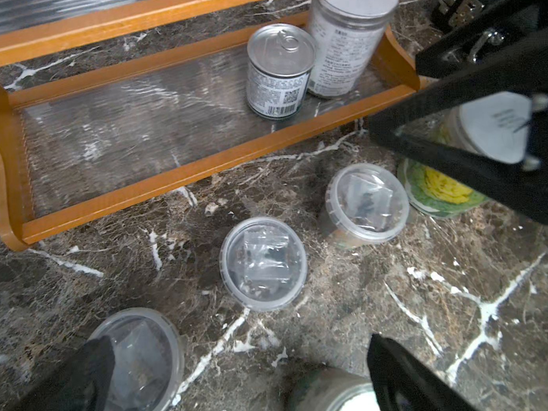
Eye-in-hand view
How wide does the hand have to open to take the labelled can at (281, 47)? Report lengths in meters. Digits only.
0.065
What's the z-distance of the jar at (486, 128) from the camera? Report lengths in meters. Digits only.
0.219
